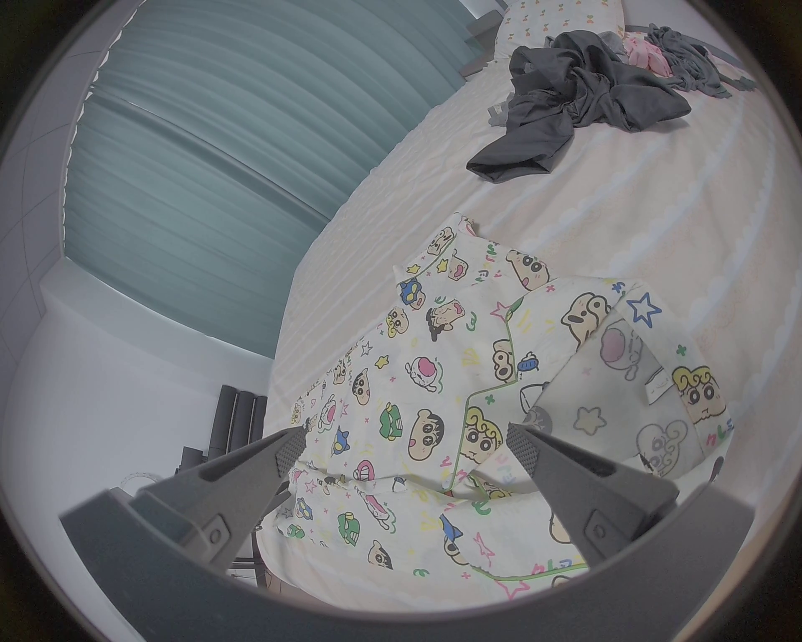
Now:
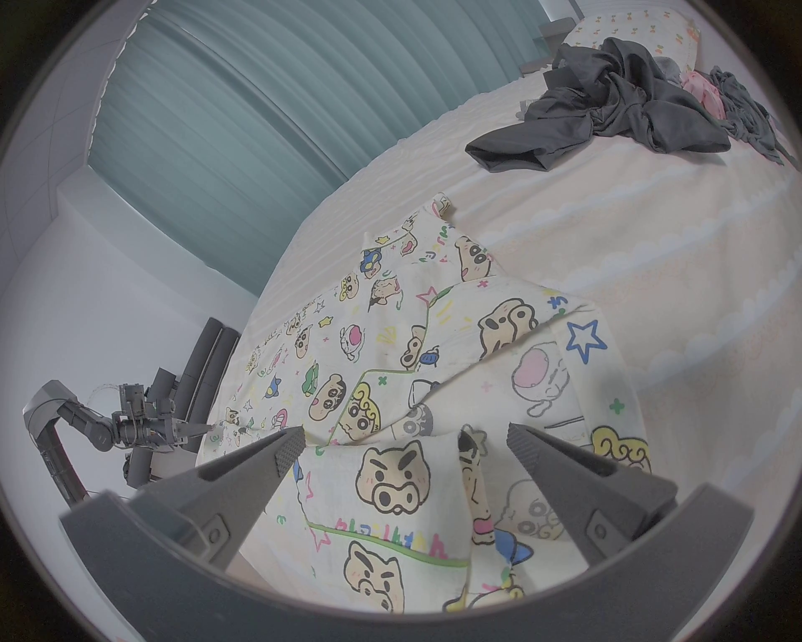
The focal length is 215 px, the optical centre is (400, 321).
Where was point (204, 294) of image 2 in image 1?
[211, 363]
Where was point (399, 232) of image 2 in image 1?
[427, 258]
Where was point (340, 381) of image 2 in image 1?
[430, 415]
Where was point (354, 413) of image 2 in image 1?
[473, 438]
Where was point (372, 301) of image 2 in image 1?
[437, 329]
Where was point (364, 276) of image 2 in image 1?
[411, 308]
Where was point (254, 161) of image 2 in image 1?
[233, 222]
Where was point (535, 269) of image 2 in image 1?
[582, 264]
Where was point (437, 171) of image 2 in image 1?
[436, 192]
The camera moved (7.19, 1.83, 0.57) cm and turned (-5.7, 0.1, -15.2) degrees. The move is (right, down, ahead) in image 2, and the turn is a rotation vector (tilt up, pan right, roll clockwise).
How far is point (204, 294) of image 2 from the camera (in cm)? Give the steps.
In image 1: (211, 363)
Lens distortion: too large to triangulate
Depth by eye ≈ 163.6 cm
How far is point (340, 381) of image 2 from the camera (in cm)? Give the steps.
In image 1: (430, 415)
Lens distortion: small
Corrected for the turn = (430, 415) rotated by (5.7, -0.1, 15.2) degrees = (407, 395)
Parallax in x = 407 - 340 = 67 px
Pixels from centre = 407 - 400 = 7 px
Depth = (focal length · move right - pixels from centre · move ahead) / parallax = (215 · 7.19 - 7 · 0.57) / 67 = (1545.85 - 3.99) / 67 = 1541.86 / 67 = 23.0 cm
